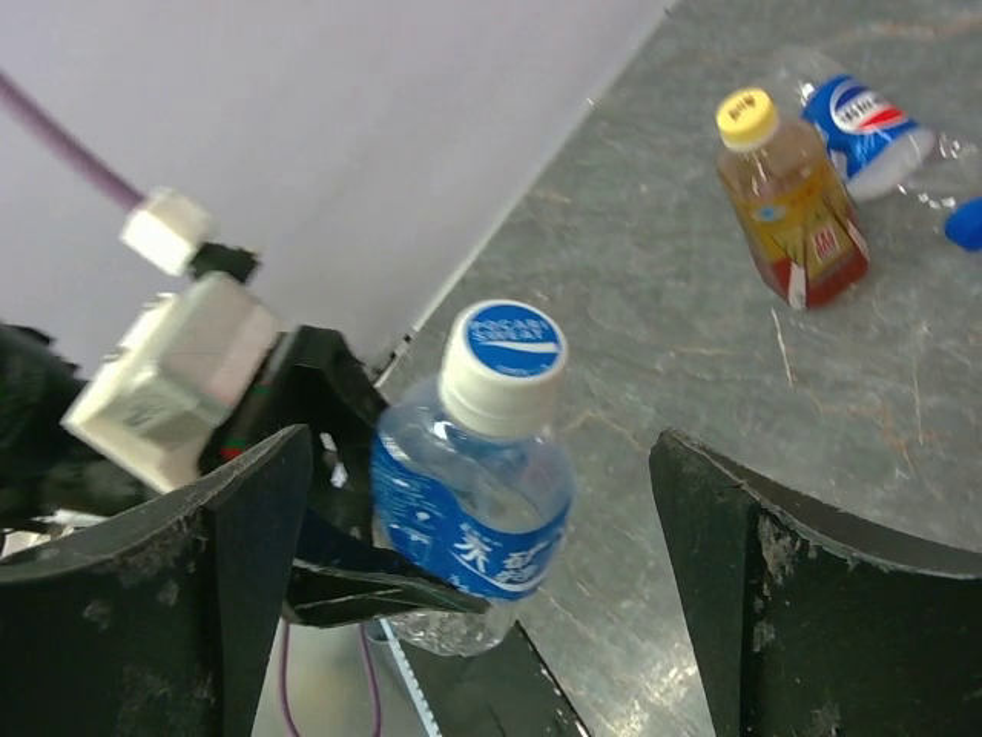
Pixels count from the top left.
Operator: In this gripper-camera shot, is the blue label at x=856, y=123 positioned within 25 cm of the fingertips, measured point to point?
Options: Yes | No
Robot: No
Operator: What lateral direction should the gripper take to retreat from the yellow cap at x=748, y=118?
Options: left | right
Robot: left
